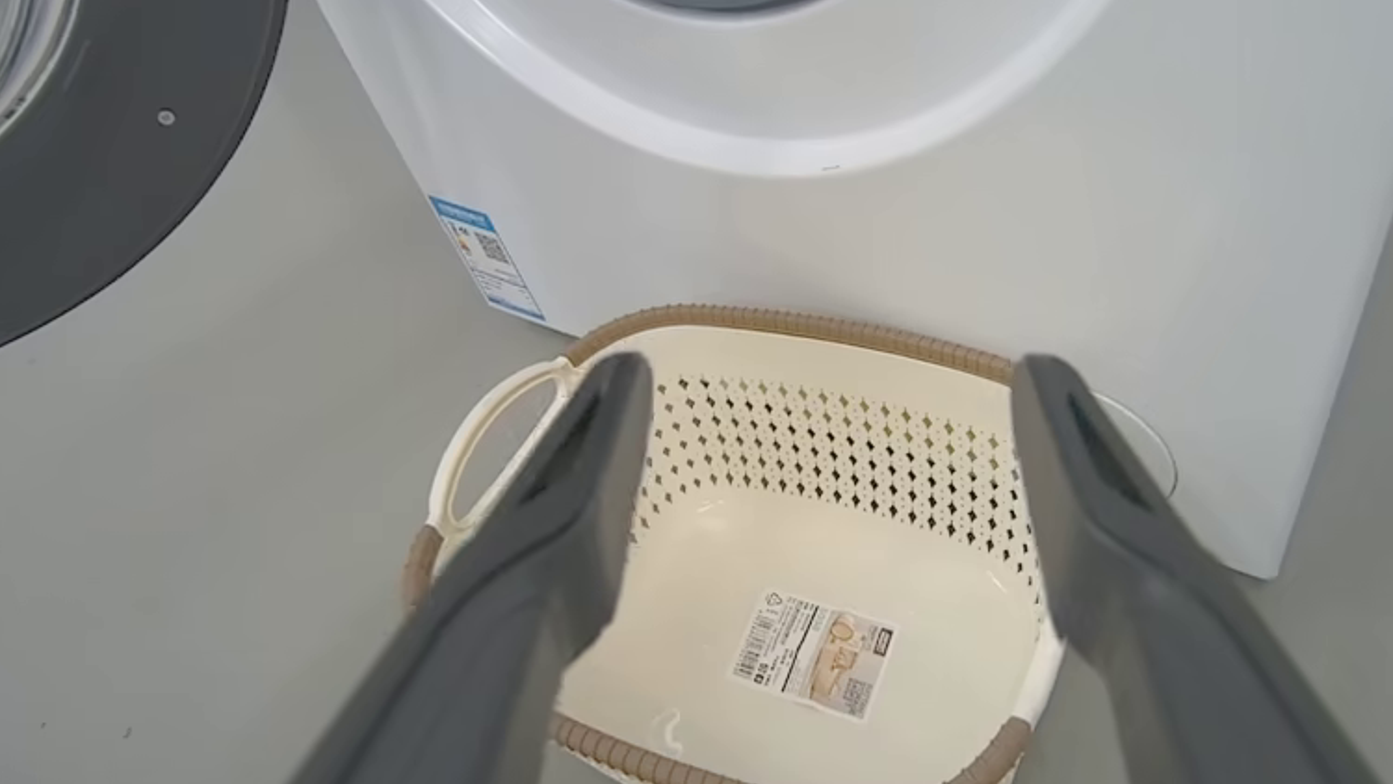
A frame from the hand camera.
width (the paper label at <814, 649>): 0.054m
